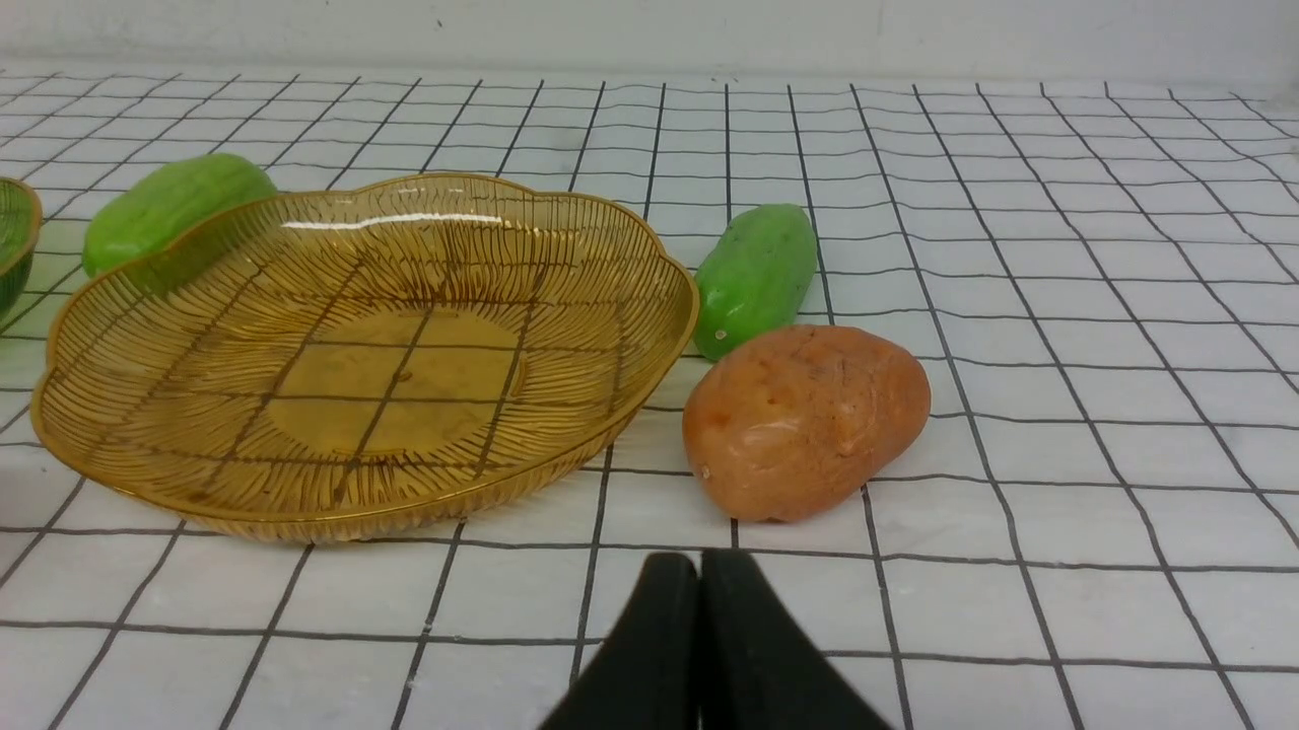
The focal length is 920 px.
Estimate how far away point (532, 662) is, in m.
0.281
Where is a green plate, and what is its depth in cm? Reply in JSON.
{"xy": [20, 204], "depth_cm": 45.9}
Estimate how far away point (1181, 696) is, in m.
0.271
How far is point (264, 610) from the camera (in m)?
0.297
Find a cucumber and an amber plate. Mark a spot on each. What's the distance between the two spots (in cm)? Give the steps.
Cucumber: at (205, 184), depth ≈ 45.1 cm
Amber plate: at (381, 351), depth ≈ 41.7 cm
Difference across the image ≈ 12.7 cm
Depth difference = 45.1 − 41.7 = 3.4 cm
Total distance = √(difference across the image² + depth difference²) = √(12.7² + 3.4²) = 13.1 cm
